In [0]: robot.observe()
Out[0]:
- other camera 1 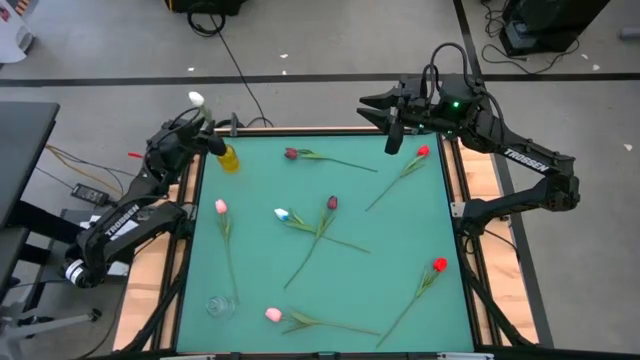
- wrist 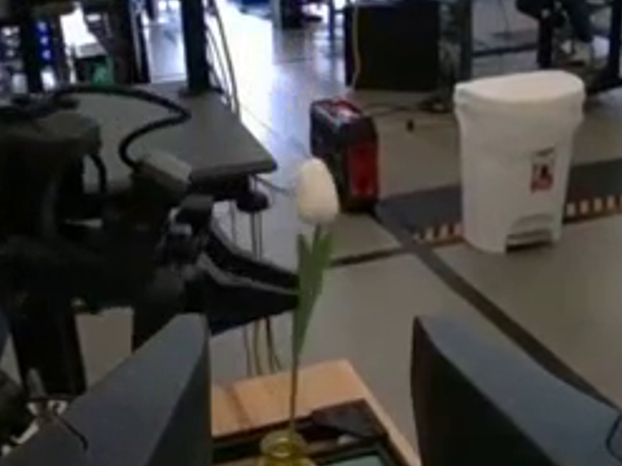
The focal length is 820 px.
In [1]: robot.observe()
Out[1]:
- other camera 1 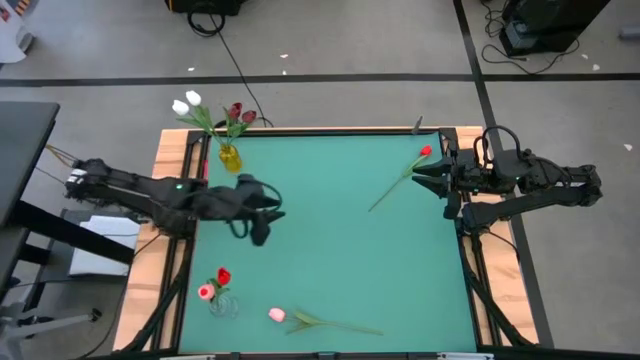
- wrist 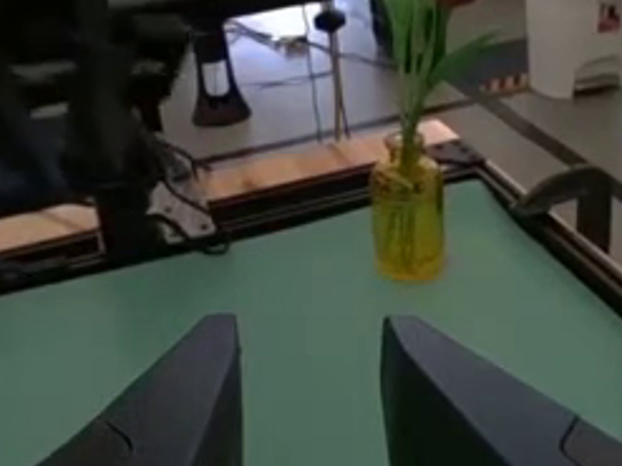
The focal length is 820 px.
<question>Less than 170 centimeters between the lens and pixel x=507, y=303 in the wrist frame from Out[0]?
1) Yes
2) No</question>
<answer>2)</answer>
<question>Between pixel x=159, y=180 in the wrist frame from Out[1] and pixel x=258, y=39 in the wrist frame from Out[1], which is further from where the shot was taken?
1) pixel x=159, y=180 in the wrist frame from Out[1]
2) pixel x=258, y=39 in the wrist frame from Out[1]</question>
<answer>2)</answer>
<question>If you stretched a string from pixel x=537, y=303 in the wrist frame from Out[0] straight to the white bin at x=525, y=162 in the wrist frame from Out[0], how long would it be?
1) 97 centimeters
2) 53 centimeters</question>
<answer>2)</answer>
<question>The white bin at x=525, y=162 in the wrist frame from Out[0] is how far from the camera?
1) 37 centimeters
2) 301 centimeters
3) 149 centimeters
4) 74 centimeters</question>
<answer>2)</answer>
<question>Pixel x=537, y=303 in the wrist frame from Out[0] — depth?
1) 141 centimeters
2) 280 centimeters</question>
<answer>2)</answer>
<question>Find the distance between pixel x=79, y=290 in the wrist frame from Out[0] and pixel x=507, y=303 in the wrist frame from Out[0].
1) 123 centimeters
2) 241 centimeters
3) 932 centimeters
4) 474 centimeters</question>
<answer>2)</answer>
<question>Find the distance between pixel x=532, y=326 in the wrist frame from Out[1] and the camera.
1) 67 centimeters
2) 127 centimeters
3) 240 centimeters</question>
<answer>1)</answer>
